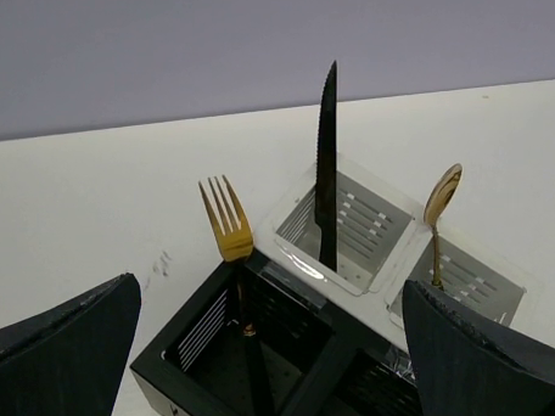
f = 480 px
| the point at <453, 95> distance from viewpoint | 62cm |
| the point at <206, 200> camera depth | 30cm |
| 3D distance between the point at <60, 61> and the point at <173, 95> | 11cm |
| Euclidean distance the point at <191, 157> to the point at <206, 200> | 22cm |
